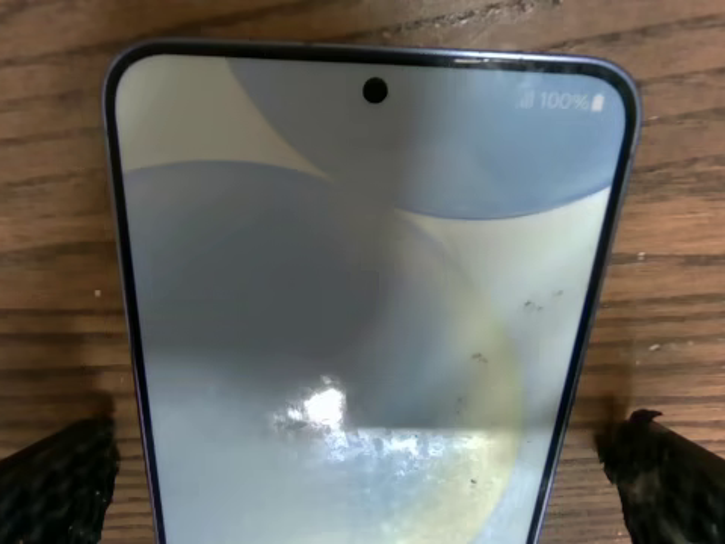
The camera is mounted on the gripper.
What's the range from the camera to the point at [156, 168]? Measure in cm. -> around 7.4 centimeters
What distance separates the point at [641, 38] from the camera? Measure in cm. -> around 7.4 centimeters
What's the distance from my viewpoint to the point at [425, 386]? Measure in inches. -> around 3.5 inches
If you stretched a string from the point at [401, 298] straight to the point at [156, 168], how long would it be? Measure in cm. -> around 4.4 centimeters
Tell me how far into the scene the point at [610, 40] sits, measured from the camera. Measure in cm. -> around 7.4 centimeters
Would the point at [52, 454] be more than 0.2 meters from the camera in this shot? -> nope
